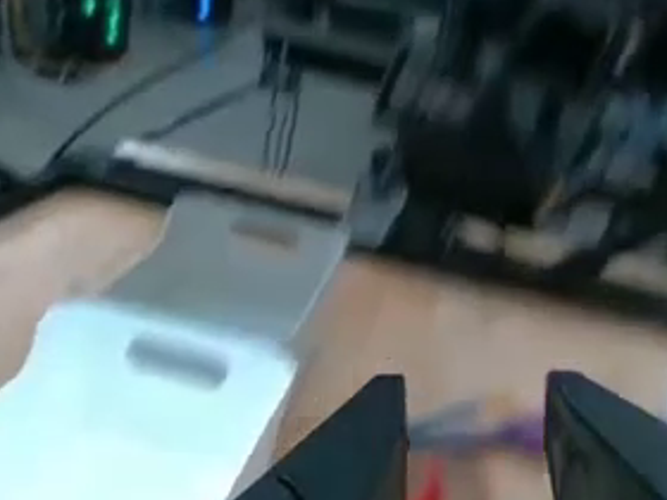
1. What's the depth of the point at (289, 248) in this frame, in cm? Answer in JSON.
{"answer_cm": 60.6}
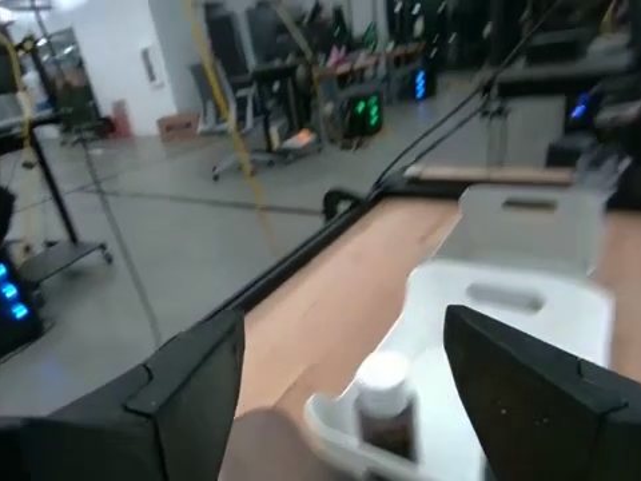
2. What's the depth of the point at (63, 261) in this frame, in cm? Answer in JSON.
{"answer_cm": 258.8}
